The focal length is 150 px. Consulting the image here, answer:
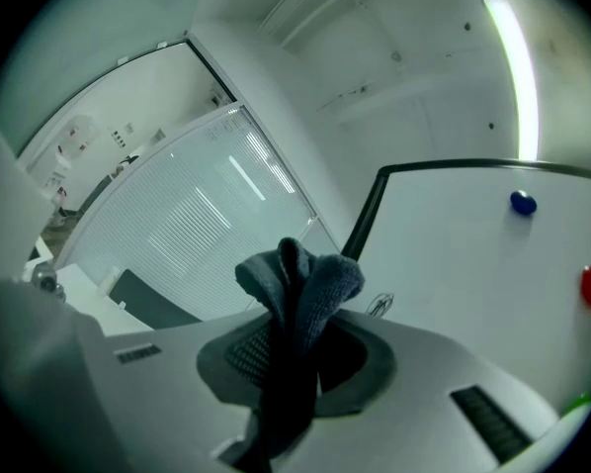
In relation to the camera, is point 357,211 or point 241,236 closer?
point 241,236

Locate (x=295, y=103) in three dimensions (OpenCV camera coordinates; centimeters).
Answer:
(-0.9, -144.2, 128.7)

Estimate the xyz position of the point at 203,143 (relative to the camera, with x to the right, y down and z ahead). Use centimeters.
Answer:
(-64.6, -63.8, 83.7)

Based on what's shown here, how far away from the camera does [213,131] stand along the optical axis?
0.87 meters

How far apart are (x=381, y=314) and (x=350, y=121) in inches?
93.85

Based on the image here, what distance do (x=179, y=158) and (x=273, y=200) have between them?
2.538ft

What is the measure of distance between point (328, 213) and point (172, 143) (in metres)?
1.58

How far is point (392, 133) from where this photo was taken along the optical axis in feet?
4.87

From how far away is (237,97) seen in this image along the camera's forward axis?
2.981 feet

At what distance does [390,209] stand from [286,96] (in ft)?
5.92

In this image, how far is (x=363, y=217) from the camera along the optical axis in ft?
0.53

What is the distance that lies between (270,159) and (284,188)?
0.28 m

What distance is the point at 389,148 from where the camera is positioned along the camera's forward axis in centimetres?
166.9

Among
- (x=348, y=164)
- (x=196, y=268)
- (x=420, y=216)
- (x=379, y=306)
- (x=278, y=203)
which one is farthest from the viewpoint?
(x=348, y=164)

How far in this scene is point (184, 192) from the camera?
81.4cm

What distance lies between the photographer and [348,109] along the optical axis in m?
1.49

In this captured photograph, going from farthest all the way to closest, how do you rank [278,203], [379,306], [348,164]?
[348,164]
[278,203]
[379,306]

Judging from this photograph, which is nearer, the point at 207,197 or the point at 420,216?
the point at 420,216

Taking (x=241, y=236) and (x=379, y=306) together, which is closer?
(x=379, y=306)

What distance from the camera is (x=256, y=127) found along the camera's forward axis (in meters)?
1.07

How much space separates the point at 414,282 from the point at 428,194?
10.6cm

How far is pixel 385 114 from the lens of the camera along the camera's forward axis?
53.05 inches

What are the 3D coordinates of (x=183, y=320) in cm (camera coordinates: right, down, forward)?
(-78.5, 59.2, 83.0)
